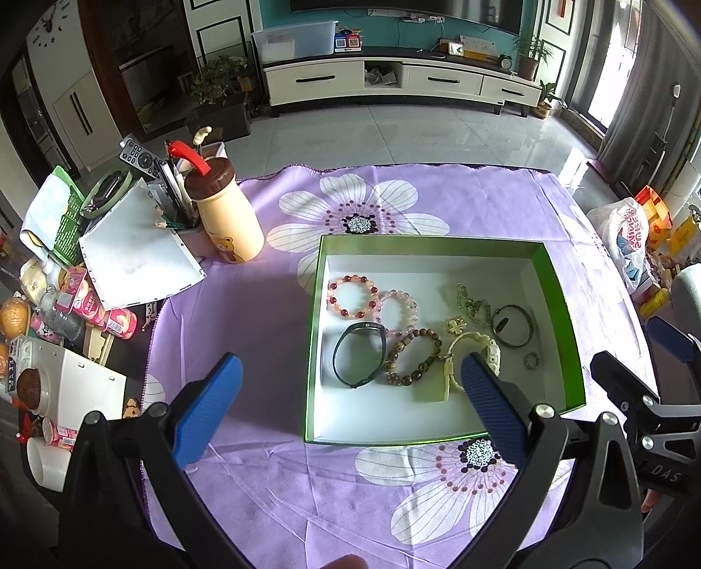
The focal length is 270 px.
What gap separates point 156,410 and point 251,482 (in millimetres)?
232

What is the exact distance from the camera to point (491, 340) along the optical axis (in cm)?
25.1

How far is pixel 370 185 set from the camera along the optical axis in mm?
431

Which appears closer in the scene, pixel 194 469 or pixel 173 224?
pixel 194 469

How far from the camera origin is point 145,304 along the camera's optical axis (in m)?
0.325

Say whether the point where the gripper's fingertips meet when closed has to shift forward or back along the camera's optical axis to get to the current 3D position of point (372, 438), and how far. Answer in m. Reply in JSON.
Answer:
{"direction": "forward", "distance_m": 0.108}

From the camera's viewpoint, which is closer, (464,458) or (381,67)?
(464,458)

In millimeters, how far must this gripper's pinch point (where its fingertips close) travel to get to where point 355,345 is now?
165

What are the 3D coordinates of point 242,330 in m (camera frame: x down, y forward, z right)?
(0.064, 0.304, -0.130)

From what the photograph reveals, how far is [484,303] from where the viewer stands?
12.23 inches

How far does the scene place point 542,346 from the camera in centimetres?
26.6

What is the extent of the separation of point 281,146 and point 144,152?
3.687ft

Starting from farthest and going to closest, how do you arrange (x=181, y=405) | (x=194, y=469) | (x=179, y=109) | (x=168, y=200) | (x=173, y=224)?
1. (x=179, y=109)
2. (x=168, y=200)
3. (x=173, y=224)
4. (x=194, y=469)
5. (x=181, y=405)

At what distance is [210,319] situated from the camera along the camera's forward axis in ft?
1.021

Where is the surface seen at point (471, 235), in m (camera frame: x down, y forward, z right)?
(-0.064, 0.375, 0.182)

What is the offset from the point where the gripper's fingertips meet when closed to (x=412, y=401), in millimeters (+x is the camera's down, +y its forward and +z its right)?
(95, 126, 65)

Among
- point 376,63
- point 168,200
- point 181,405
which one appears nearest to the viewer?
point 181,405

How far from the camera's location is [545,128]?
1.567 metres

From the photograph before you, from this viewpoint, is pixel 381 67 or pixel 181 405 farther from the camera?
pixel 381 67

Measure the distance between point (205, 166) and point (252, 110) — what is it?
161.8 cm

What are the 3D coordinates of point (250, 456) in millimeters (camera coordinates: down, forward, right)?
(191, 226, -106)

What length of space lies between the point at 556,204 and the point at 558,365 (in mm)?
365

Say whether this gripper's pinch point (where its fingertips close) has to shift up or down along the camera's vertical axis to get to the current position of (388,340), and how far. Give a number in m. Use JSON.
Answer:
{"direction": "down", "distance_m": 0.035}

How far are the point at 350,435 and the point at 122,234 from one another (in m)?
0.406

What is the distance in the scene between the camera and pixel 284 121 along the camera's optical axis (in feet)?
4.853

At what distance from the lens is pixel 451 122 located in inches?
57.07

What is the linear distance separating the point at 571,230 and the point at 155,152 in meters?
2.375
